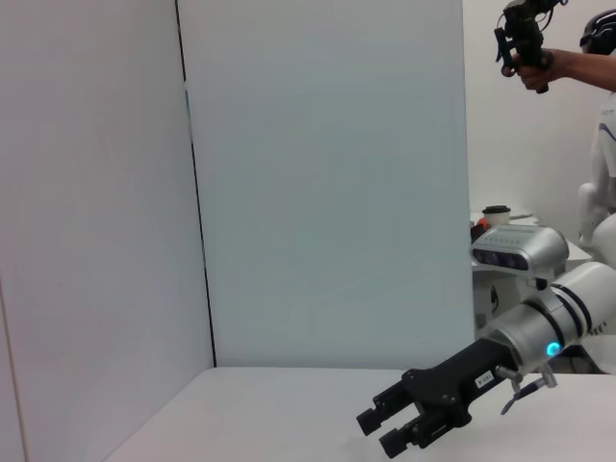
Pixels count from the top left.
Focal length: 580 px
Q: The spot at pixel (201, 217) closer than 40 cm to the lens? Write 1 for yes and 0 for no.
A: 0
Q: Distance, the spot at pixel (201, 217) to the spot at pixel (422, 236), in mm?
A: It's about 340 mm.
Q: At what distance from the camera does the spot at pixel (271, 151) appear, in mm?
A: I'd say 873 mm.
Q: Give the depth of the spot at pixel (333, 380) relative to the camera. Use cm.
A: Maybe 83.7 cm.
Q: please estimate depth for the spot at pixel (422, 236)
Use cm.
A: Its depth is about 84.0 cm.
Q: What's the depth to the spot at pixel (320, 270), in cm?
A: That's 88.4 cm.
